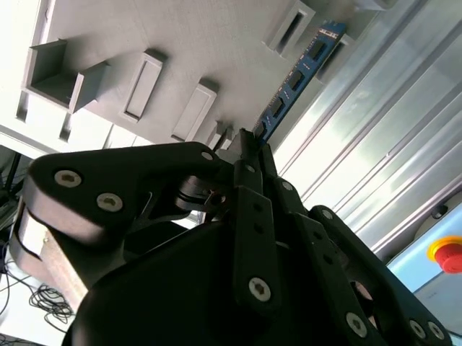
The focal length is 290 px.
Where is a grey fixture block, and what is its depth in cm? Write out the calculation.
Pixel: (143, 81)
Edges: (131, 81), (151, 90)
Span in pixels = √((151 − 131)² + (90 − 81)²) = 22 px
True span ≈ 1.7 cm
Depth = focal length × true span ÷ span in pixels = 290 × 1.7 ÷ 22 = 22.4 cm
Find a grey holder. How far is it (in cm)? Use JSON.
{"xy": [58, 82], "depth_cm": 22.3}
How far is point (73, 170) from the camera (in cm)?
7.9
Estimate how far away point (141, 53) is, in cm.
22.3
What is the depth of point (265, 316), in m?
0.06
